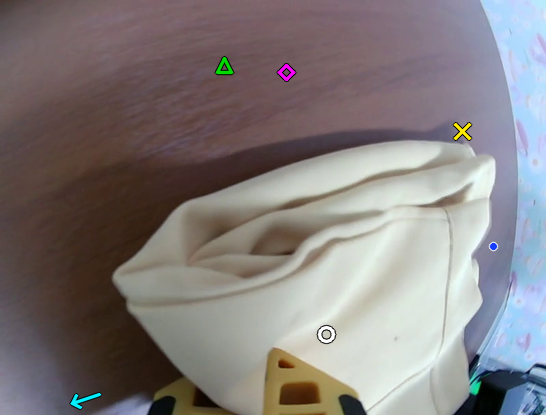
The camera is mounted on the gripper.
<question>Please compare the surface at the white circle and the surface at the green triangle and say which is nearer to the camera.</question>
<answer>The surface at the green triangle</answer>
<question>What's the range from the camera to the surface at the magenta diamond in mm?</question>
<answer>86 millimetres</answer>
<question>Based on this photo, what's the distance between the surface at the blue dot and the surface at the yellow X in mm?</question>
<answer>170 millimetres</answer>
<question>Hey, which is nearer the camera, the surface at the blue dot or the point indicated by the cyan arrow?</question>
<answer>The point indicated by the cyan arrow</answer>
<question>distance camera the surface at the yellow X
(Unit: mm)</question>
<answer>156 millimetres</answer>
